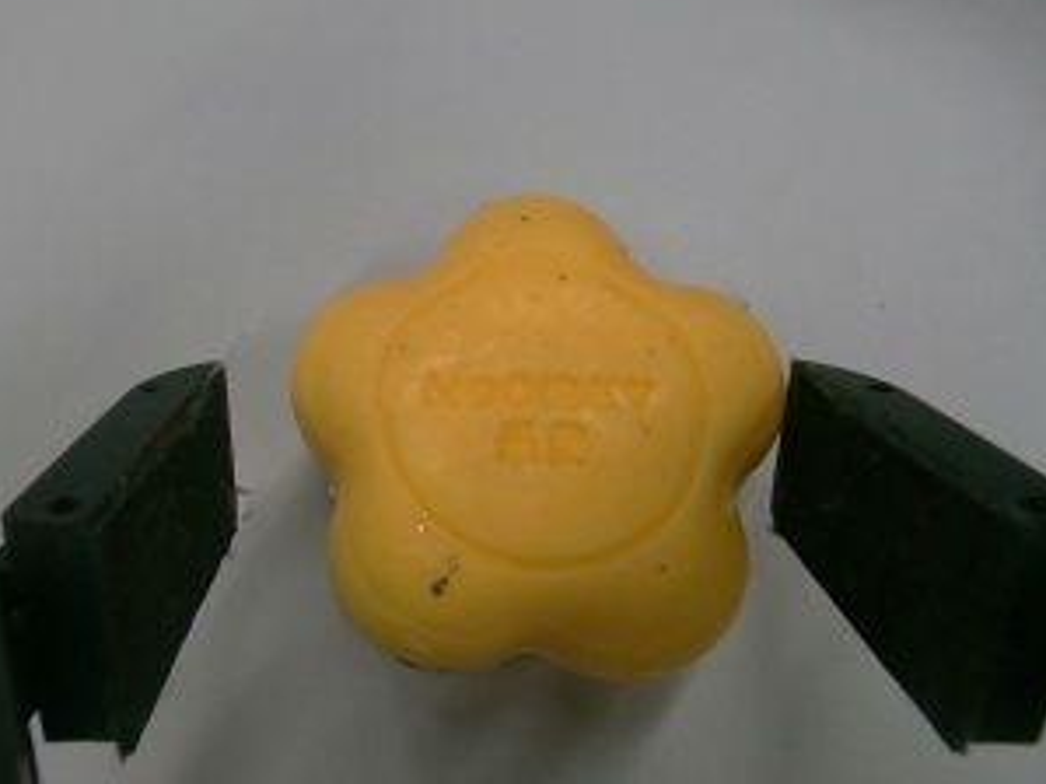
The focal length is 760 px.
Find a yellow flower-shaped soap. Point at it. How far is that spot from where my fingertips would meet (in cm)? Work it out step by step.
Where the fingertips would meet: pixel (488, 414), depth ≈ 11.4 cm
Yellow flower-shaped soap: pixel (540, 393), depth ≈ 9.1 cm
Ahead = object depth - fingertip depth = 9.1 - 11.4 = -2.3 cm
Right of the fingertips ≈ 0.4 cm
Down from the fingertips ≈ -0.4 cm
Distance = sqrt(ahead^2 + right^2 + down^2) = sqrt((-2.3)^2 + 0.4^2 + (-0.4)^2) = 2.4 cm
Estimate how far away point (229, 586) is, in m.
0.118
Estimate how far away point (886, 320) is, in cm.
12.9
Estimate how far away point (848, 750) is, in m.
0.107
